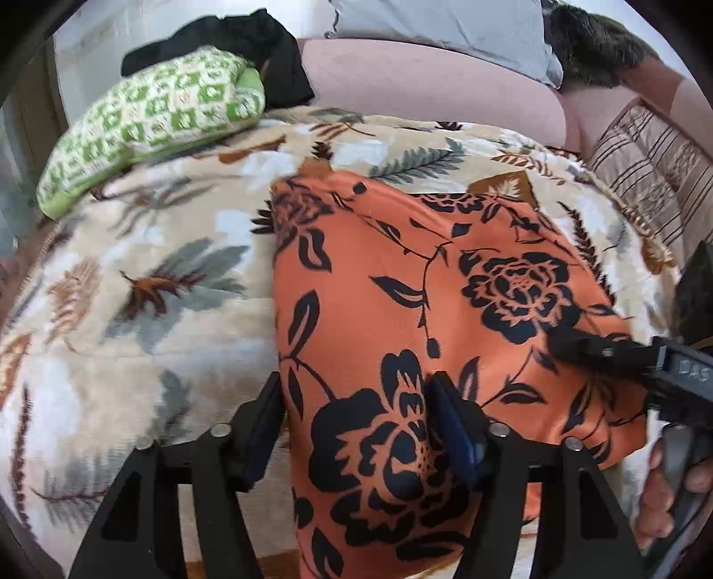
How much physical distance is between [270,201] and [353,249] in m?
0.198

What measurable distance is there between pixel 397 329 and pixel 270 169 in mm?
298

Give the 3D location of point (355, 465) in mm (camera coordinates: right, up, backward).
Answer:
(0, -54, -82)

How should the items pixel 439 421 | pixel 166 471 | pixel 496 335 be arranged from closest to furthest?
pixel 166 471
pixel 439 421
pixel 496 335

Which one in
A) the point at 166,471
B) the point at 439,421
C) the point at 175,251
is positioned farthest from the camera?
the point at 175,251

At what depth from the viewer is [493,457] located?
65mm

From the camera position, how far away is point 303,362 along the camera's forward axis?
0.342 feet

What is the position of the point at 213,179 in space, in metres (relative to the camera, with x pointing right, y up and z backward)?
(-0.194, 0.173, -0.308)

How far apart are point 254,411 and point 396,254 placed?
10.4 cm

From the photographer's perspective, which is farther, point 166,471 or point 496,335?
point 496,335

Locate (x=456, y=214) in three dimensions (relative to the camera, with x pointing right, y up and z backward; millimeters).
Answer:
(80, 72, -197)

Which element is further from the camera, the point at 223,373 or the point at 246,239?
the point at 246,239

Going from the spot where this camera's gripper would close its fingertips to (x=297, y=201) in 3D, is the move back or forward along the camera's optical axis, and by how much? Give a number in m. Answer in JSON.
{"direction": "forward", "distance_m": 0.036}

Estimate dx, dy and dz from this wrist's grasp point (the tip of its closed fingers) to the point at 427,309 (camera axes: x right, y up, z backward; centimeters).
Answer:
(3.5, 3.3, 0.0)

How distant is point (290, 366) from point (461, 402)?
68 millimetres

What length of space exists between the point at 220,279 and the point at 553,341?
0.243 metres

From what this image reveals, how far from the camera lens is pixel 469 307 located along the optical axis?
139mm

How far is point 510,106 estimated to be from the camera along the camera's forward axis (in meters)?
0.402

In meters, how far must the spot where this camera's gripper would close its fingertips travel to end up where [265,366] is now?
0.069

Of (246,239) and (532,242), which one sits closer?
(532,242)

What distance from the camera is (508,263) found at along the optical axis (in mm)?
156

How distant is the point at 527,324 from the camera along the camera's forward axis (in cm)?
12.8

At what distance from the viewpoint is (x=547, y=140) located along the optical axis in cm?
43.6

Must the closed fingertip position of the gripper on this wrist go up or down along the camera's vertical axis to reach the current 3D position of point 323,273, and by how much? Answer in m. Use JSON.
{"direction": "up", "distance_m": 0.049}

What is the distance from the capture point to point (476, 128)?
0.425 metres

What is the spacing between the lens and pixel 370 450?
0.084 m

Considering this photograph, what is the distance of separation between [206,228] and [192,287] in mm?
84
